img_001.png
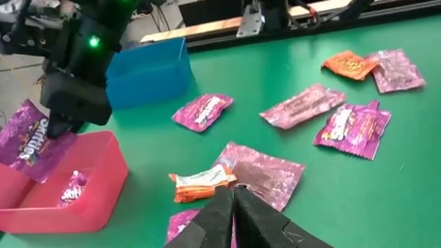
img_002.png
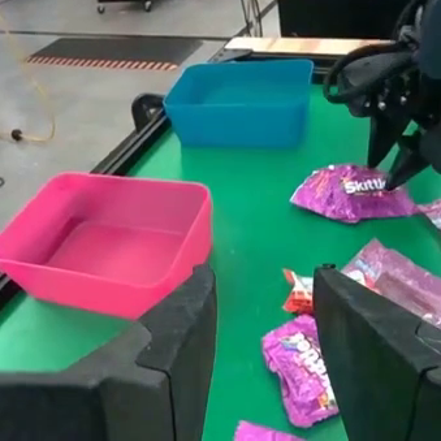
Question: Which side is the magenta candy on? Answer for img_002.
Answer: right

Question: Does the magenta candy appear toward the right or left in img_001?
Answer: left

